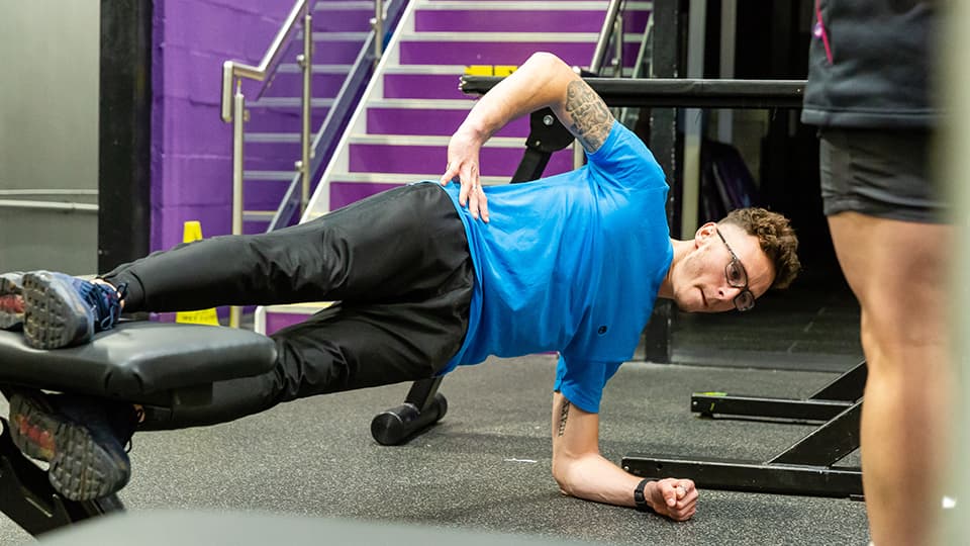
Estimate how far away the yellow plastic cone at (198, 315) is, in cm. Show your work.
Edge pixels: (198, 220), (191, 324)
True size ~ 38.9 cm
Size in the image = sqrt((198 - 191)**2 + (324 - 220)**2) = 104 px
Focal length ~ 1090 px
Distance from the camera = focal length * true size / size in the image = 1090 * 38.9 / 104 = 407.7 cm
